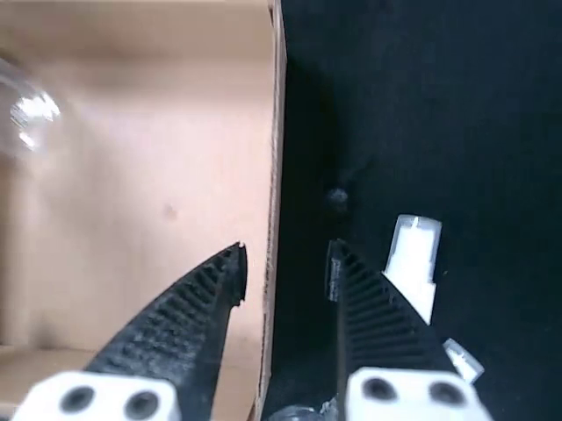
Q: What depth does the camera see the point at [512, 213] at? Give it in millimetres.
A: 166
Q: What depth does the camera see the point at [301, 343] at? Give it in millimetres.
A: 173
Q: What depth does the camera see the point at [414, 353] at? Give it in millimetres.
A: 88
